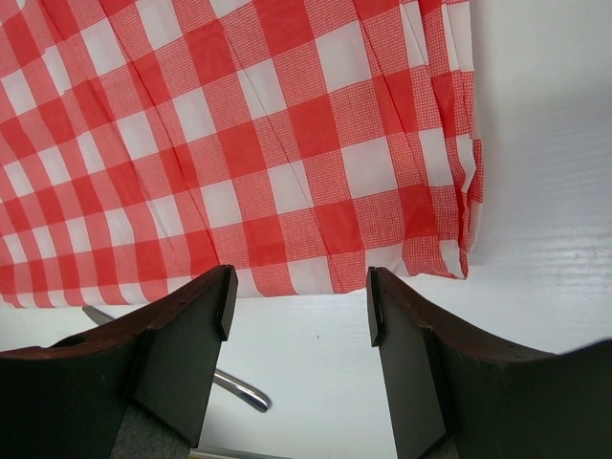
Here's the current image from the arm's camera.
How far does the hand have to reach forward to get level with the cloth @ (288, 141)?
about 116 mm
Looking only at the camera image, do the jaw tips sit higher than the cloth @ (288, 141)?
no
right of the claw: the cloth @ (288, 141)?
no
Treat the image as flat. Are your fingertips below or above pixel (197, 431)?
above
